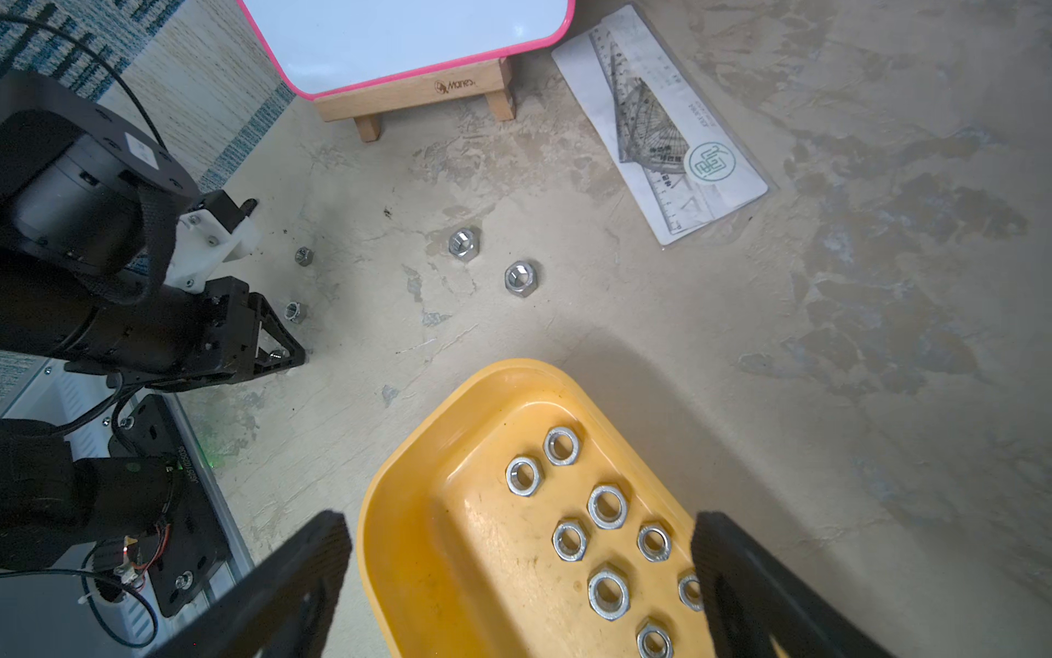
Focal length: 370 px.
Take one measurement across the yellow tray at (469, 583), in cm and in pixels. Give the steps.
Actual span: about 18.1 cm
Edge pixels: (362, 508), (682, 508)
Span in pixels = 682 - 362 = 320 px
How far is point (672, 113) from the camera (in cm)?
29.4
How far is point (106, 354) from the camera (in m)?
0.203
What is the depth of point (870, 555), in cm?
19.9
